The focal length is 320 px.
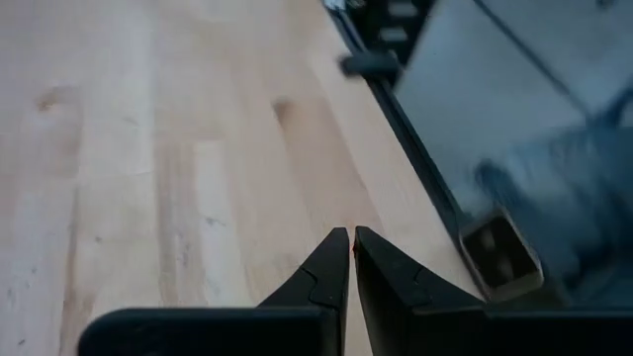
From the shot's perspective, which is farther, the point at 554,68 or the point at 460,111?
the point at 554,68

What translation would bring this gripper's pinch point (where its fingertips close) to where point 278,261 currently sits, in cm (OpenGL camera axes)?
(-3.5, -3.0, -8.5)

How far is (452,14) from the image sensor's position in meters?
2.076

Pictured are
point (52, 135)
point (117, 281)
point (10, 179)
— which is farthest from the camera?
point (52, 135)

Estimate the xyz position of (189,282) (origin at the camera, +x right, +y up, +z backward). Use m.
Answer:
(-0.074, -0.057, -0.181)

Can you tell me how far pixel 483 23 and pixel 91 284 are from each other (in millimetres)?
2493

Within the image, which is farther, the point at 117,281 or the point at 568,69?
the point at 568,69

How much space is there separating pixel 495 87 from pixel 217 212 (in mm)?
1874

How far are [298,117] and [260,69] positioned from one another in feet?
0.215

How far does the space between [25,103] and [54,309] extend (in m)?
0.162

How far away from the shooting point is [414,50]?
0.580 m

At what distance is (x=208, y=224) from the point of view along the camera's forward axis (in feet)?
0.662

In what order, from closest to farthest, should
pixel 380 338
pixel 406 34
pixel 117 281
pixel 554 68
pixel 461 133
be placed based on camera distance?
pixel 380 338 → pixel 117 281 → pixel 406 34 → pixel 461 133 → pixel 554 68

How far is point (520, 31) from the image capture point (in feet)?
6.783

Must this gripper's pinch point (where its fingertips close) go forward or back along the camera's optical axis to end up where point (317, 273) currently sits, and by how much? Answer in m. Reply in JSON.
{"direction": "back", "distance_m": 0.038}

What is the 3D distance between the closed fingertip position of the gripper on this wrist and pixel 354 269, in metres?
0.095

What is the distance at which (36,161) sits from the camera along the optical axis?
210 millimetres

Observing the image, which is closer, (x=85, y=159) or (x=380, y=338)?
(x=380, y=338)

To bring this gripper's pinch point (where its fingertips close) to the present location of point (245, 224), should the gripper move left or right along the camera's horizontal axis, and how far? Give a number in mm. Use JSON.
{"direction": "left", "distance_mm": 57}

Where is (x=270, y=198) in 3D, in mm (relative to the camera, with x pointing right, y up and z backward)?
(-33, -11, -218)

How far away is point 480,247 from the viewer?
192 millimetres

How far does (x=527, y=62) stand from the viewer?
187.7 cm

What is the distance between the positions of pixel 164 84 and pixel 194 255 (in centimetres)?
15.3

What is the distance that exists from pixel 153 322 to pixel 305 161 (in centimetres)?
20.6

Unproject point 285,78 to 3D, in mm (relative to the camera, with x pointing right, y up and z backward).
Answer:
(-30, 92, -286)

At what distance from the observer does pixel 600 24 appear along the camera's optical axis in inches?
89.07

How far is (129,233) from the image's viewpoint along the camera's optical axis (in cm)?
19.2
